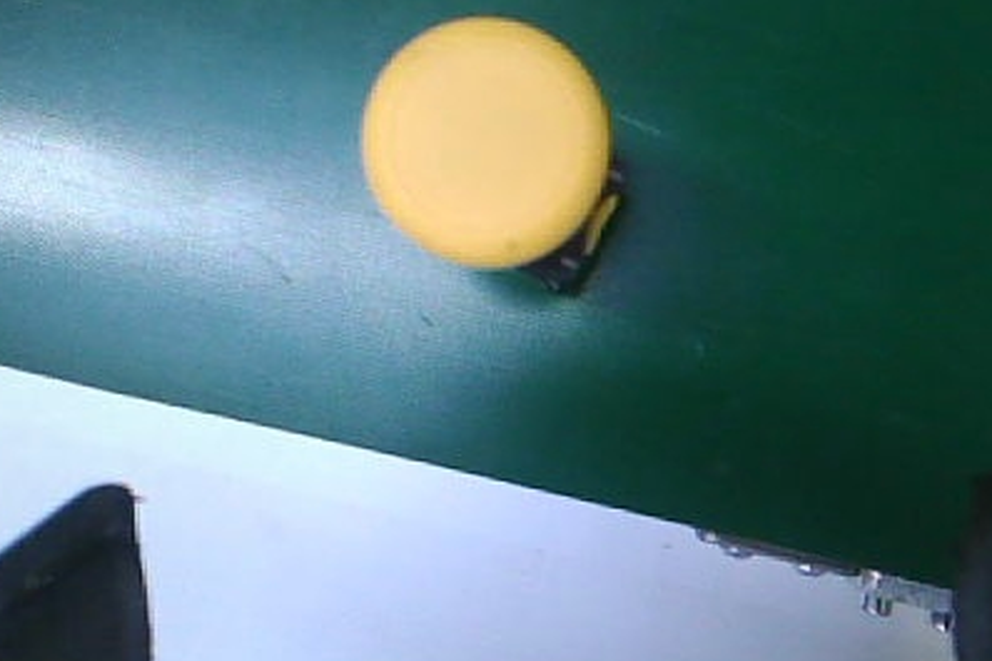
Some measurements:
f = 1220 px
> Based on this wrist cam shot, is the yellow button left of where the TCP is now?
Yes.
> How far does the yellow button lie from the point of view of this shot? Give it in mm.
The camera is 180 millimetres from the yellow button.
